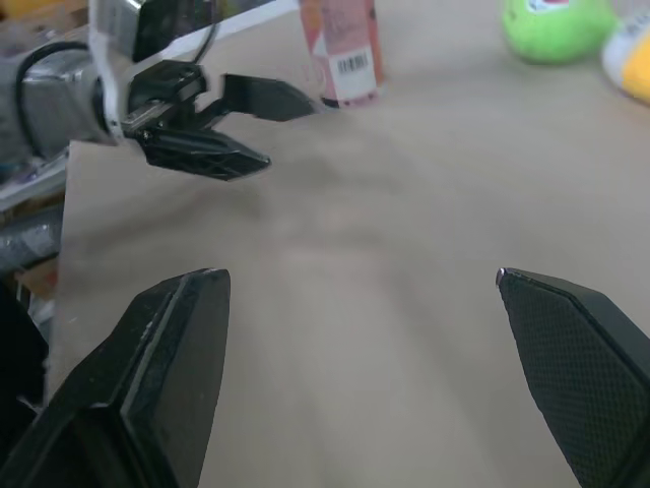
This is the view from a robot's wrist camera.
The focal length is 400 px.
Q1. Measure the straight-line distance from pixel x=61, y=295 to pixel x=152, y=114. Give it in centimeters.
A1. 15.9 centimeters

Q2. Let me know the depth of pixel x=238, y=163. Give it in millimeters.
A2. 225 millimeters

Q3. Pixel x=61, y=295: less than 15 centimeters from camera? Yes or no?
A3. no

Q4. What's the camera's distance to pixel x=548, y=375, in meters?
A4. 0.080 meters

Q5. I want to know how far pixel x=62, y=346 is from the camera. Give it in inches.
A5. 10.5 inches

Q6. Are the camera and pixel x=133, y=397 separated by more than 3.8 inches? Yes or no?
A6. no

